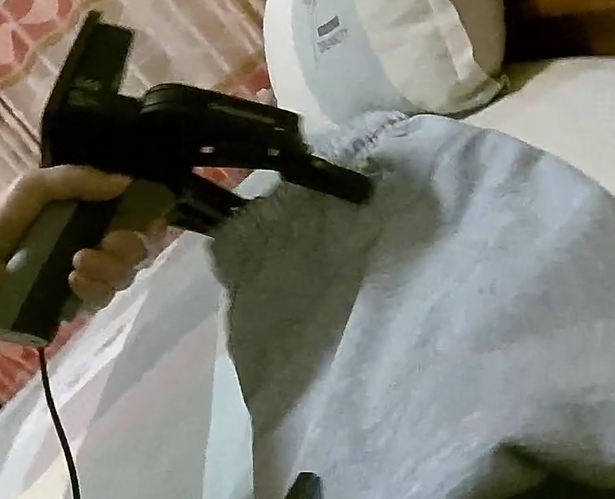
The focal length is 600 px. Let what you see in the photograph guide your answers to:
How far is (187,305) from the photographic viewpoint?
839 millimetres

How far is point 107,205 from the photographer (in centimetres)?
30.8

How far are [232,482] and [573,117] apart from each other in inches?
15.69

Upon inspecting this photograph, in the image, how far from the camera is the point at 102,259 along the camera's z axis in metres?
0.292

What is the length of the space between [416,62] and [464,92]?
2.73 inches

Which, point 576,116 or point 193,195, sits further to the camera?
point 576,116

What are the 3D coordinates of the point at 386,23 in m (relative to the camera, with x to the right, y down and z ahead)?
(0.090, -0.281, 0.709)

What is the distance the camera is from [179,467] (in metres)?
0.446

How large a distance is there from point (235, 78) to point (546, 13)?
2024 millimetres

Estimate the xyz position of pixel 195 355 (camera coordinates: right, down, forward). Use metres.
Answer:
(-0.121, 0.111, 0.637)

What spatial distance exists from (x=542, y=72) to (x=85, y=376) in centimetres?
83.9

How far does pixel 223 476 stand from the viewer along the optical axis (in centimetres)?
38.5

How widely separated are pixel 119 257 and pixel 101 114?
0.073 m

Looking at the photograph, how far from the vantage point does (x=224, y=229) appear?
1.255 ft

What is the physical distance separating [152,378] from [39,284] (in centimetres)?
43.6

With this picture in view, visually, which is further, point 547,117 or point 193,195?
point 547,117

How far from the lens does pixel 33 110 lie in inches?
97.43

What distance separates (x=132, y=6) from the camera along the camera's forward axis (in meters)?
2.427

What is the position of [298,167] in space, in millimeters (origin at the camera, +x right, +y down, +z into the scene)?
(-5, -44, 324)

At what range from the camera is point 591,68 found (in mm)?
557
